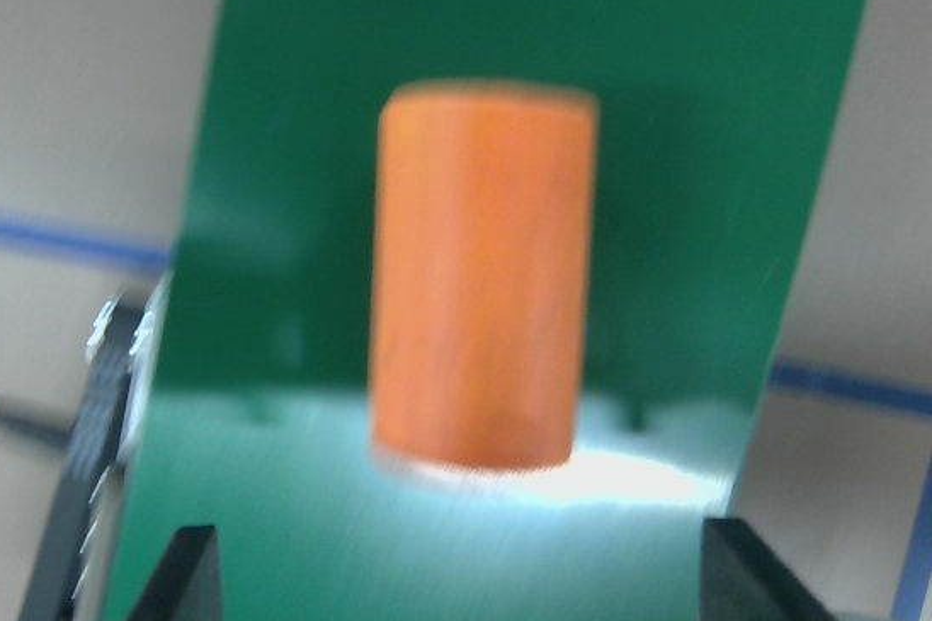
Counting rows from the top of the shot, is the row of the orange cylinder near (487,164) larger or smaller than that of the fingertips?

smaller

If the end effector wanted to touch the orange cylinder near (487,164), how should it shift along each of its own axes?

right: 0.8 centimeters, up: 7.6 centimeters and forward: 2.2 centimeters

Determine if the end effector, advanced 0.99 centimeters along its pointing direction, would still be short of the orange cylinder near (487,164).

yes

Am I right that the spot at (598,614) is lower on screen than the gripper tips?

yes

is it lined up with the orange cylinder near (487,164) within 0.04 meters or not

no

